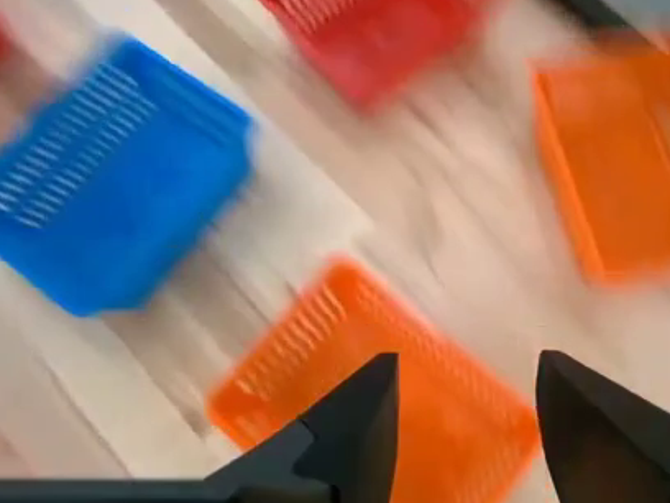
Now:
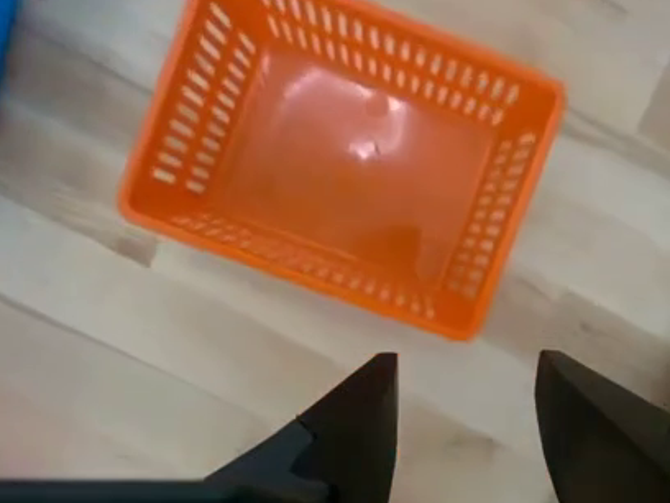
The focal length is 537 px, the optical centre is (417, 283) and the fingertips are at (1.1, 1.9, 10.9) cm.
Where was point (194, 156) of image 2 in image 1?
[273, 374]
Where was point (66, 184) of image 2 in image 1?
[178, 361]
